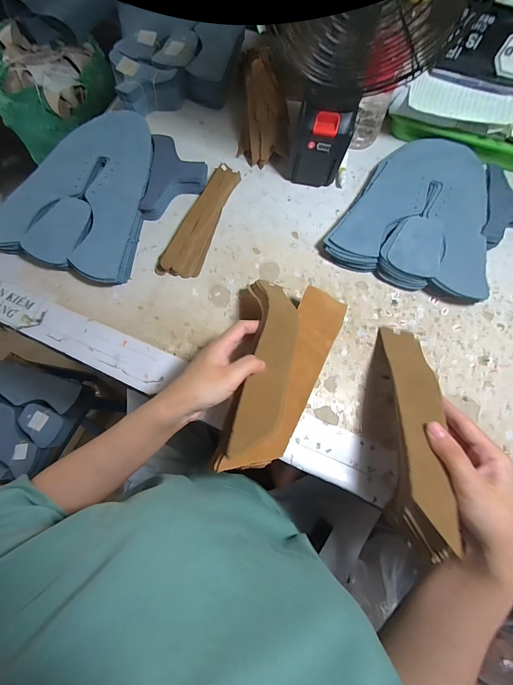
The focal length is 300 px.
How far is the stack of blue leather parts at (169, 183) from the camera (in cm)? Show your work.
Edges: (155, 134), (155, 221)
Real span ≈ 13.5 cm
Span in pixels = 221 - 134 = 87 px
Depth = focal length · real span / span in pixels = 300 · 13.5 / 87 = 46.6 cm
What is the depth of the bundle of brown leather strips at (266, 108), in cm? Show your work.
Edges: (267, 52), (259, 168)
Real span ≈ 18.8 cm
Span in pixels = √((267 - 259)² + (168 - 52)²) = 116 px
Depth = focal length · real span / span in pixels = 300 · 18.8 / 116 = 48.6 cm
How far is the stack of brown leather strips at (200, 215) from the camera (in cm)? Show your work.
Edges: (228, 166), (173, 275)
Real span ≈ 18.0 cm
Span in pixels = √((228 - 173)² + (275 - 166)²) = 122 px
Depth = focal length · real span / span in pixels = 300 · 18.0 / 122 = 44.3 cm
